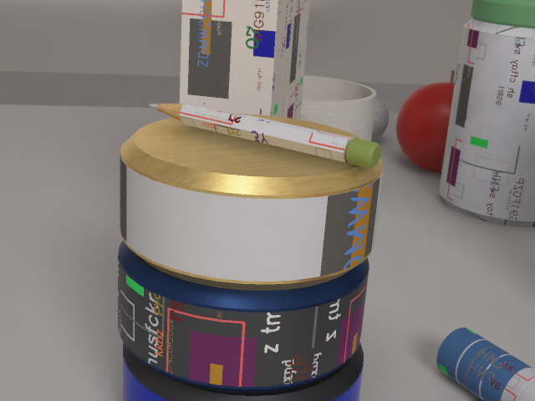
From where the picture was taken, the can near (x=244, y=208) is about 207 millimeters away.
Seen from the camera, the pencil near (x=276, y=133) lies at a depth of 235 millimeters.
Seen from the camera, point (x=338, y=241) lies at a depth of 221 millimeters.
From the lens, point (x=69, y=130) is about 646 millimeters away.
